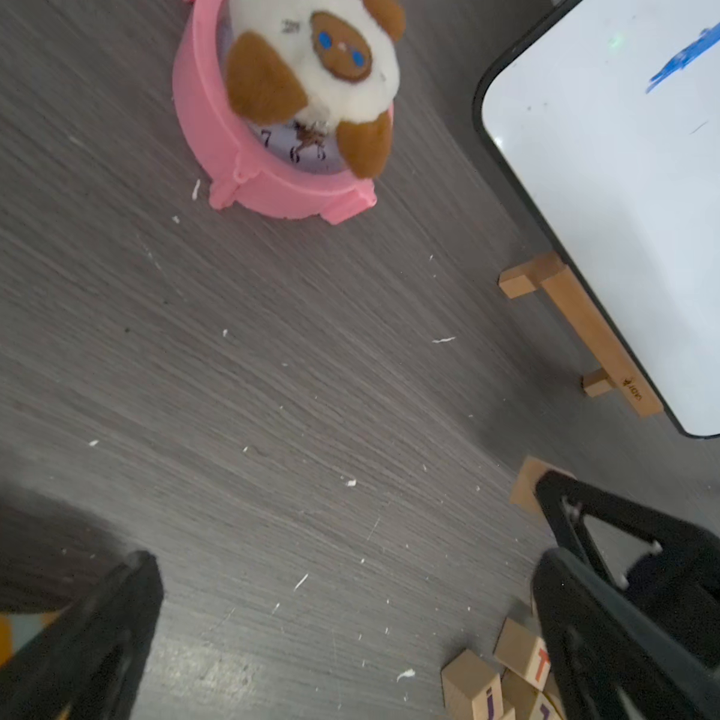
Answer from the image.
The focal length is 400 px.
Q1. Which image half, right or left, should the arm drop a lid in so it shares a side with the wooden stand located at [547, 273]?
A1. right

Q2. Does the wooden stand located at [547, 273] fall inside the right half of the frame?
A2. yes

